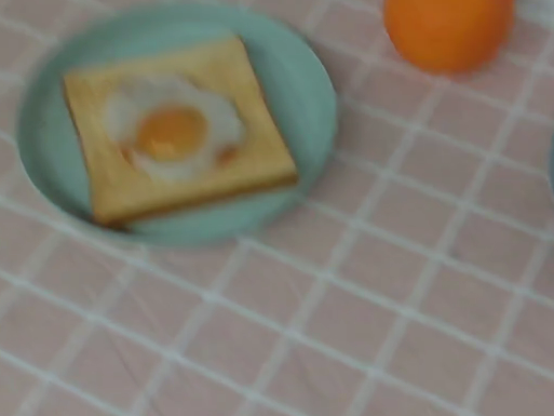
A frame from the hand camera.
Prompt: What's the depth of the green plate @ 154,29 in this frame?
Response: 635 millimeters

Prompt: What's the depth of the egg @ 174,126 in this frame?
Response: 562 millimeters

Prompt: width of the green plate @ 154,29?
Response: 190 millimeters

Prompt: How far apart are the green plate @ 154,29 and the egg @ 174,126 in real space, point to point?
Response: 104 millimeters

